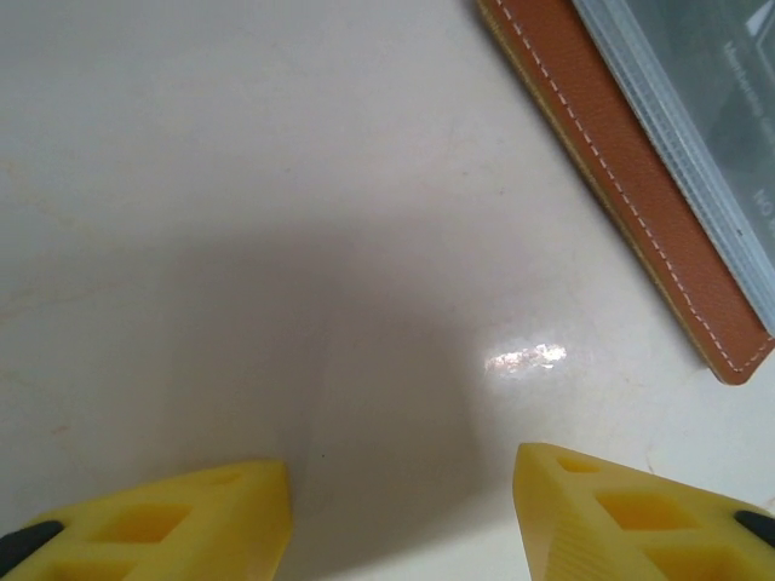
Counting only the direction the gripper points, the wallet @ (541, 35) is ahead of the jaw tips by 1 in.
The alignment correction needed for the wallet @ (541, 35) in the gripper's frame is 1 in right and 3 in up.
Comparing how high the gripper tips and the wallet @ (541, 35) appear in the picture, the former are lower.
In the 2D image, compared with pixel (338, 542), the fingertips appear higher.
